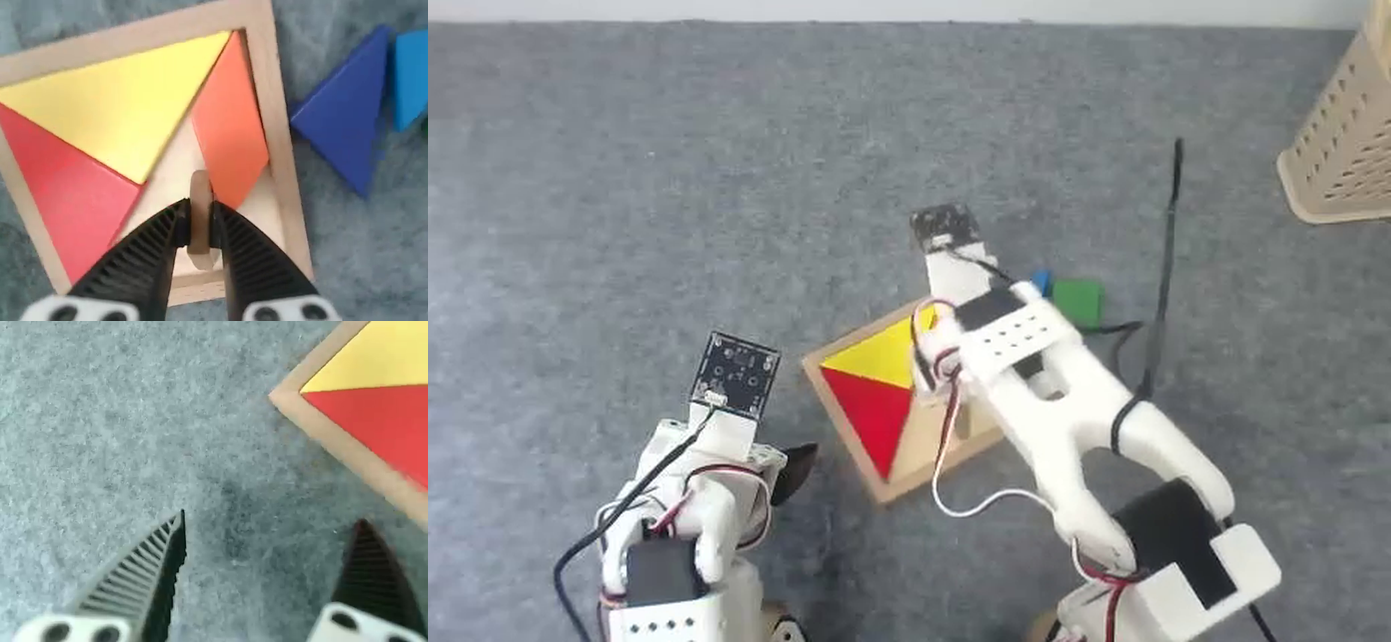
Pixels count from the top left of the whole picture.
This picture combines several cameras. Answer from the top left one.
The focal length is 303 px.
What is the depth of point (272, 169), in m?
0.124
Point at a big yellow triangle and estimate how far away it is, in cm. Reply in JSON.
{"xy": [121, 100], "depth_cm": 11.9}
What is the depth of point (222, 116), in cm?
11.8
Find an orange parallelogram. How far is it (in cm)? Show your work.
Location: (231, 133)
Edges: (194, 128), (258, 115)
Apparent size = sqrt((258 - 194)**2 + (128 - 115)**2) = 65 px
Physical size ~ 2.6 cm
Depth = focal length * physical size / apparent size = 303 * 2.6 / 65 = 12.1 cm
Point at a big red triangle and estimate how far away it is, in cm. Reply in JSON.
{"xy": [64, 200], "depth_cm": 13.3}
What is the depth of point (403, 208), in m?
0.134
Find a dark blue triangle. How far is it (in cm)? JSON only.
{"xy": [347, 127], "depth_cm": 11.7}
